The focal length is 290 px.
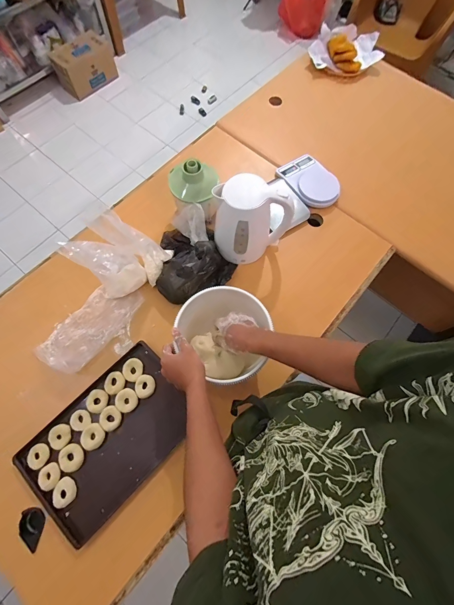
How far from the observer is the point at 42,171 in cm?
175.8

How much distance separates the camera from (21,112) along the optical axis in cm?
183.8

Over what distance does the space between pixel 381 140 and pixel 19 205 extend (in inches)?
73.20

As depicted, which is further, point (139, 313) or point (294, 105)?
point (294, 105)

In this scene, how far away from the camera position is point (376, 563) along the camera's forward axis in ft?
0.618

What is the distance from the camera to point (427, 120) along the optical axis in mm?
1016

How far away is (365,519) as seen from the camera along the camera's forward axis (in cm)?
22.2

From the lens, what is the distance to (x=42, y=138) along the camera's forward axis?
75.99 inches

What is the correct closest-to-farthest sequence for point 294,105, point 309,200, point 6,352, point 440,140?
point 6,352 < point 309,200 < point 440,140 < point 294,105

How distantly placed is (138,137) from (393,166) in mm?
1611

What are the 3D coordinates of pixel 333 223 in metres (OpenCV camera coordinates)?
(0.311, -0.230, 0.841)

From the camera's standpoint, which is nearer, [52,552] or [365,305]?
[52,552]

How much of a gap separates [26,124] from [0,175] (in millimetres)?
430

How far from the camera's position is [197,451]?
0.423 m

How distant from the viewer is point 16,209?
5.387ft

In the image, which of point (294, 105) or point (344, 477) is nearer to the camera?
point (344, 477)

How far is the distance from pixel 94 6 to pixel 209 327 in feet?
7.462

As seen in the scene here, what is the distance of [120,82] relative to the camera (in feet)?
6.492

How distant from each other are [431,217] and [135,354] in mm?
1137

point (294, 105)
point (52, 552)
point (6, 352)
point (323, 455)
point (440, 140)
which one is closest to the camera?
point (323, 455)

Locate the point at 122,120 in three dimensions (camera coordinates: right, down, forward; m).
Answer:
(-0.710, -1.237, 1.957)

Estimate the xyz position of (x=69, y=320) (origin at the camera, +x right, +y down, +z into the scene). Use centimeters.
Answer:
(-40.9, 4.7, 74.5)

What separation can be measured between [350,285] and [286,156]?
707 millimetres
